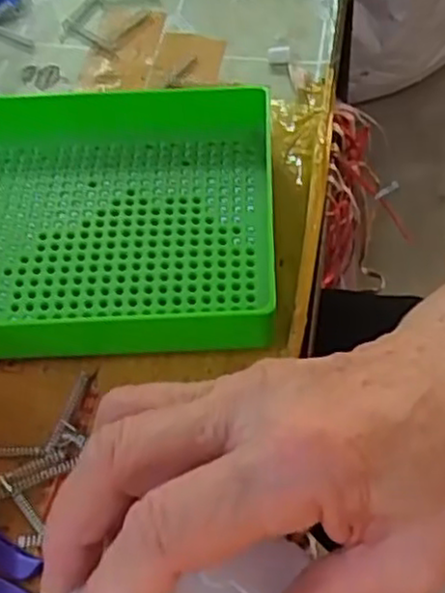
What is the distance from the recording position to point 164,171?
398mm

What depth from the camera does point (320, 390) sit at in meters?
0.194

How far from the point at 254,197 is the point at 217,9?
7.02 inches

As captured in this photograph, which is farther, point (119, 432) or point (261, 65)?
point (261, 65)

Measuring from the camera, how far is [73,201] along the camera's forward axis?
390 millimetres

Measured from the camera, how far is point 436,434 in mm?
191

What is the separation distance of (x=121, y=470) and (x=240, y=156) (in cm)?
23.9

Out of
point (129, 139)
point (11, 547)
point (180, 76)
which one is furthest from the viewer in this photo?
point (180, 76)

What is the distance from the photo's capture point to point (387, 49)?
1.229 m

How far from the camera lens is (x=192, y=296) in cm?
35.0

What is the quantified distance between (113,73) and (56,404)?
22.3 centimetres

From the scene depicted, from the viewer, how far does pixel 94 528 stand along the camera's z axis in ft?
0.672

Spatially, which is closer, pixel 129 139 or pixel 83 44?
pixel 129 139

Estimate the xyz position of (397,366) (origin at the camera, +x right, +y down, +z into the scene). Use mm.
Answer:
(50, 20, 207)

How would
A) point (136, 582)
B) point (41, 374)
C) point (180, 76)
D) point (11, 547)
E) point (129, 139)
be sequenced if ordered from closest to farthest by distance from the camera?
point (136, 582) < point (11, 547) < point (41, 374) < point (129, 139) < point (180, 76)

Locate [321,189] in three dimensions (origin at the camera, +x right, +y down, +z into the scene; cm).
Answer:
(5.3, -5.6, 38.1)

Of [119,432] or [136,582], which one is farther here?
[119,432]

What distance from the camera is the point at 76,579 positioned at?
20.9 centimetres

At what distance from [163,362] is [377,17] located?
0.998 meters

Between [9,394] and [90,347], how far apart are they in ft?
0.149

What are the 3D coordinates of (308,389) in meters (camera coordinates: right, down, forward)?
(0.023, 0.025, 0.193)

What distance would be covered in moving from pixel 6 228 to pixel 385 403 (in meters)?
0.251

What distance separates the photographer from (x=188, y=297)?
1.150 feet
